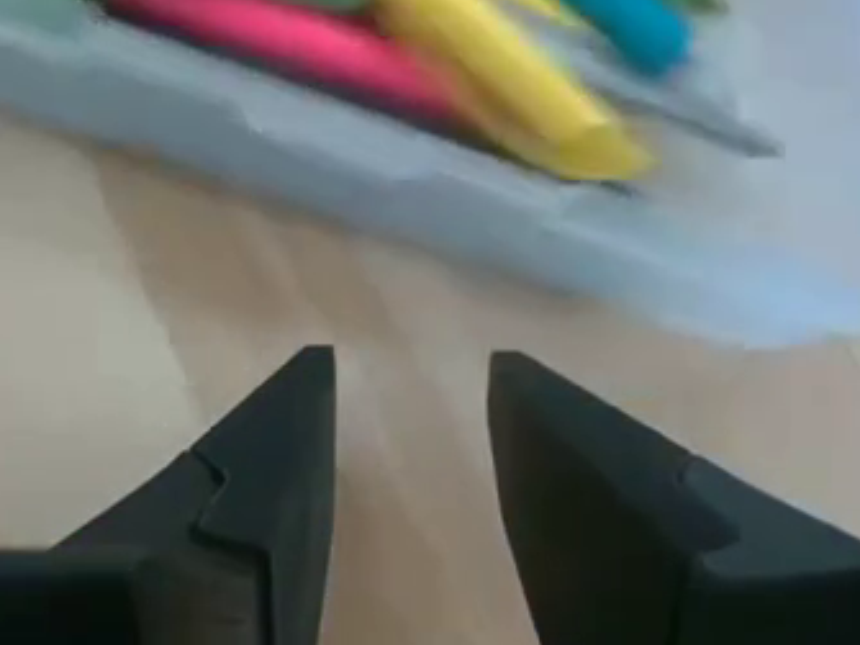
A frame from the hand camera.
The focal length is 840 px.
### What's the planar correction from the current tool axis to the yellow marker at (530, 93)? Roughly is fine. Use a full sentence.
The end effector points straight at the yellow marker at (530, 93) after shifting 2 cm to the right and 3 cm up.

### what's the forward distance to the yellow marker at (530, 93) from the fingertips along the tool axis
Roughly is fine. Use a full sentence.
In the gripper's forward direction, the gap from the tips to the yellow marker at (530, 93) measures 4 cm.

